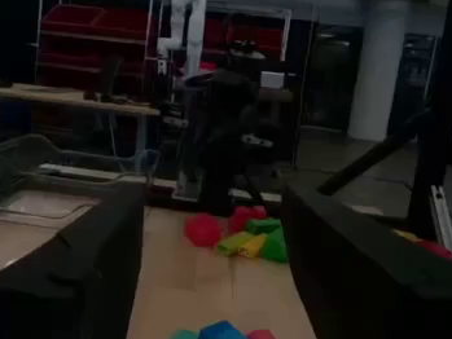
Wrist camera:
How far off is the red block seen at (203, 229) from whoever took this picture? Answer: 63.5 centimeters
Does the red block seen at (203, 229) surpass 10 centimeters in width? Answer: no
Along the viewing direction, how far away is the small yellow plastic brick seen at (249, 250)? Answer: 61.4 centimeters
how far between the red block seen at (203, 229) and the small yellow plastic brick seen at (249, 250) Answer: 7.3 centimeters
